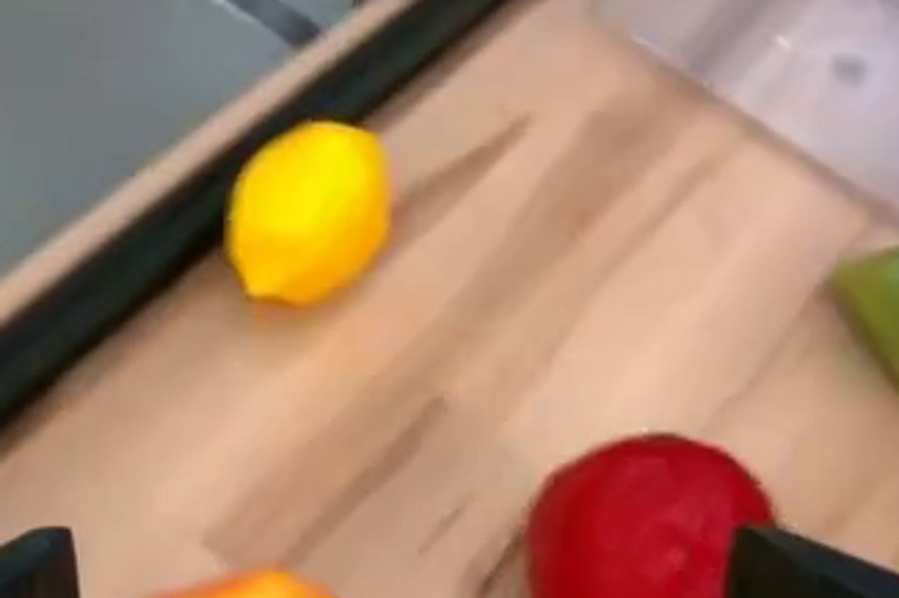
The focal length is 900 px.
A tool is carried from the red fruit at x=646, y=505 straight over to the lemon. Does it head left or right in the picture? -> left
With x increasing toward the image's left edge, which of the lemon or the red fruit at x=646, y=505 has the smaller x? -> the red fruit
